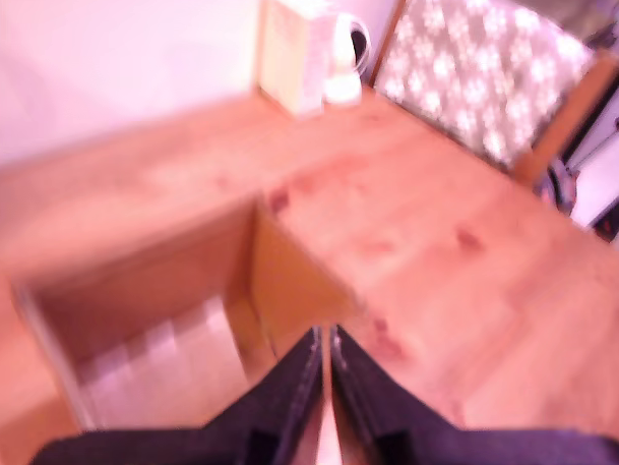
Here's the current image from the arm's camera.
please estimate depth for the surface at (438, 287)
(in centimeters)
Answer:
Roughly 49.1 centimeters from the viewpoint.
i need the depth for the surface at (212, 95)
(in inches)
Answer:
It's roughly 25.3 inches from the lens.
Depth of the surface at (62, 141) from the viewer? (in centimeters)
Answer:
Around 54.5 centimeters.
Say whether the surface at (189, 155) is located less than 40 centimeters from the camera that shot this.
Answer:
no
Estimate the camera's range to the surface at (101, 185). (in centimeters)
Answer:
That's 52.1 centimeters.
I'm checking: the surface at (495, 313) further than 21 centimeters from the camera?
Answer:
yes
